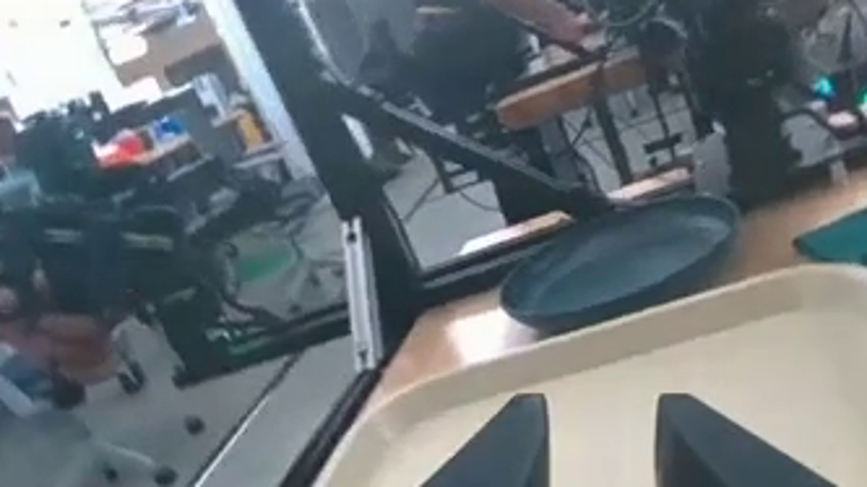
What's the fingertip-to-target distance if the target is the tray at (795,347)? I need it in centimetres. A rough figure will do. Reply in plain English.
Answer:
Straight-line range from the fingertips to the tray at (795,347): 40 cm.
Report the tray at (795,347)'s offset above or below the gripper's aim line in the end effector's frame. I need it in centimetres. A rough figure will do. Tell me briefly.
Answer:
Go 14 cm down.
